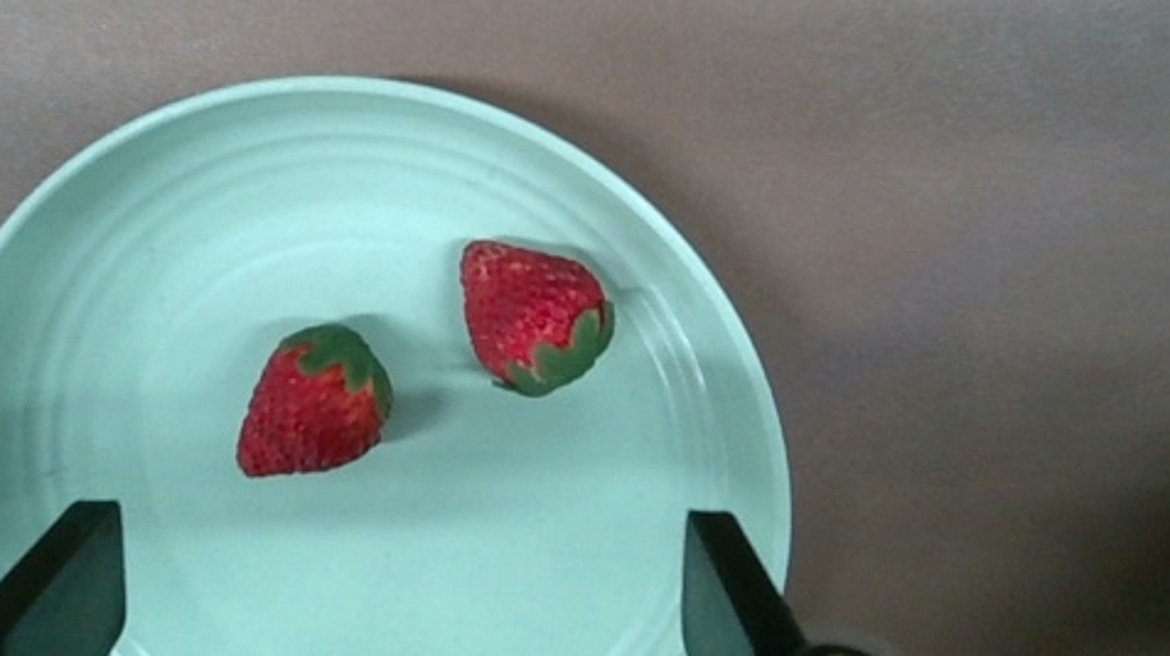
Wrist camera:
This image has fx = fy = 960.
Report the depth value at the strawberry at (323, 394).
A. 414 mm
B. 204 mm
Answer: B.
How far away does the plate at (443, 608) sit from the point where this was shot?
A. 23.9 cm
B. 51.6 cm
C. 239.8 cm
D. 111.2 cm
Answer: A.
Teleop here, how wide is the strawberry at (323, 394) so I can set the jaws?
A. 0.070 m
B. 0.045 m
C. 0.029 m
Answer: C.
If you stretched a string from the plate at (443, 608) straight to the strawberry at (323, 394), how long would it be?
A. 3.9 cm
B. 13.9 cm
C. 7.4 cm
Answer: C.
